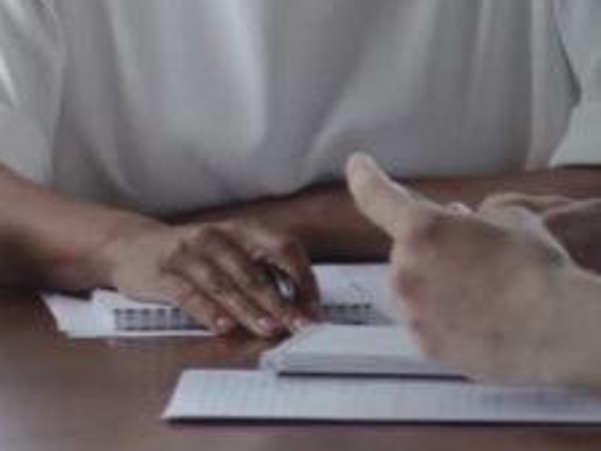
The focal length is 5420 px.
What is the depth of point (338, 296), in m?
3.054
